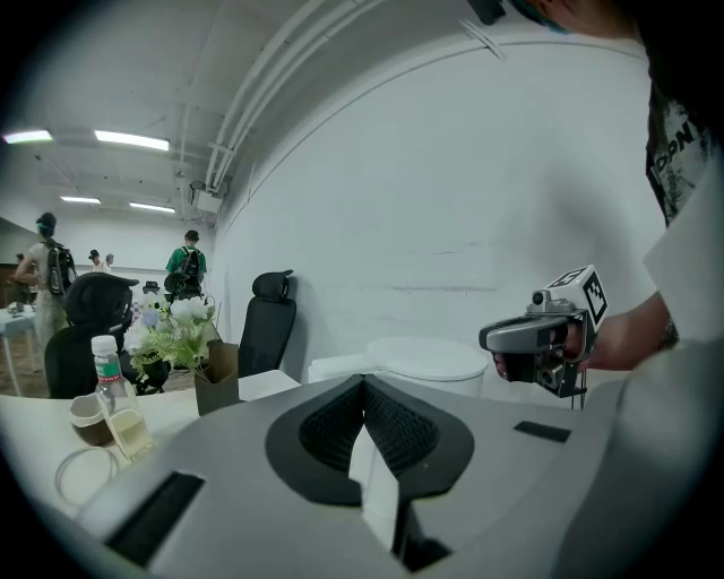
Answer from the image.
Q: Need depth of point (244, 266) from the camera.
A: approximately 63.7 inches
Q: Can you estimate how far point (479, 239) is from point (244, 266)?
A: approximately 78.7 inches
Q: Need the farther of point (471, 196) and point (230, 191) from the camera.
A: point (230, 191)
Q: Can you see whether point (324, 352) or point (479, 239) is farther from the camera?
A: point (324, 352)
Q: Point (398, 214) is how far from the camera?
A: approximately 20.7 inches
Q: What's the range from the camera to point (382, 196)?
A: approximately 22.3 inches
